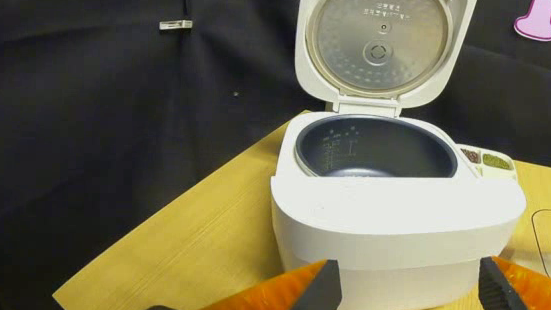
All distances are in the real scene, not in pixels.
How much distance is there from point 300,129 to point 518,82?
57.7cm

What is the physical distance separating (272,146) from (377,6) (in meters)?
0.398

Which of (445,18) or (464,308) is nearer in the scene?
(464,308)

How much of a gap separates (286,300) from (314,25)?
388 mm

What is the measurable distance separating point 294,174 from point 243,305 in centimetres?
23.8

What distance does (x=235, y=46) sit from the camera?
0.874 metres

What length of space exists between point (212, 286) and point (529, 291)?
353mm

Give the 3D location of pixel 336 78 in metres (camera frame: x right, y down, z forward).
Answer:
(0.086, -0.126, 0.448)

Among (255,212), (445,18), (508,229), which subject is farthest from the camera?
(255,212)

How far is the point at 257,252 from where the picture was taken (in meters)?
0.416

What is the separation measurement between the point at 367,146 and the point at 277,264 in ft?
0.781

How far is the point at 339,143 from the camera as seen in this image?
46.6 cm

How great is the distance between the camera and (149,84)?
84.3 centimetres

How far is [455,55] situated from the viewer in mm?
380

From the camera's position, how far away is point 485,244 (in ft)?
0.689

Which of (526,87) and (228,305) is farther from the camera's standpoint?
(526,87)

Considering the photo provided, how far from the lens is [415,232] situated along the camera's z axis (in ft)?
0.662

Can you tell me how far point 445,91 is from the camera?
2.255 ft

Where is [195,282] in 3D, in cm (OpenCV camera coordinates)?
(-11.6, 17.7, 36.9)

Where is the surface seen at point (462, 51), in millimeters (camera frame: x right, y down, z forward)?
(429, -281, 622)

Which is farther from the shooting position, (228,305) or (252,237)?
(252,237)

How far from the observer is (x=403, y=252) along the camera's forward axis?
0.705 feet

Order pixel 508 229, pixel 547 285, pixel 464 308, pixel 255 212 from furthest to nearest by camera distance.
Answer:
pixel 255 212, pixel 464 308, pixel 508 229, pixel 547 285
